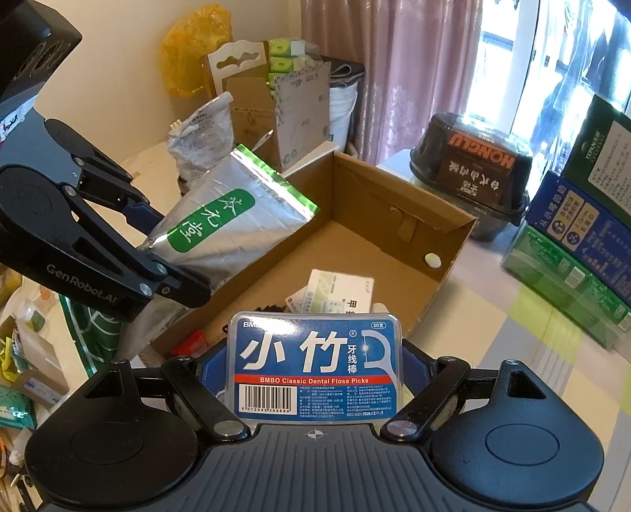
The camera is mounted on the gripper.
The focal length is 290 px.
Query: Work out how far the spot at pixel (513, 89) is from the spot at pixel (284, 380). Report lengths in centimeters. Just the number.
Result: 154.4
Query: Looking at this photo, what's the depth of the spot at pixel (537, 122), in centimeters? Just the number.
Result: 102.7
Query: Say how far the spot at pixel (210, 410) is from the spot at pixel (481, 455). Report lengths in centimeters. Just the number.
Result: 6.0
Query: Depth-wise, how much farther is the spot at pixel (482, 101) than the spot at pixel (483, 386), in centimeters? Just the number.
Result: 101.9
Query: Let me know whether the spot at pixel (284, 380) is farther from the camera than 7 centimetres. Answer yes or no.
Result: yes
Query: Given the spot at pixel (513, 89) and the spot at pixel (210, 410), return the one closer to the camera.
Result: spot at pixel (210, 410)
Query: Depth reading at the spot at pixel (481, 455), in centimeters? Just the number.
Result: 4.3
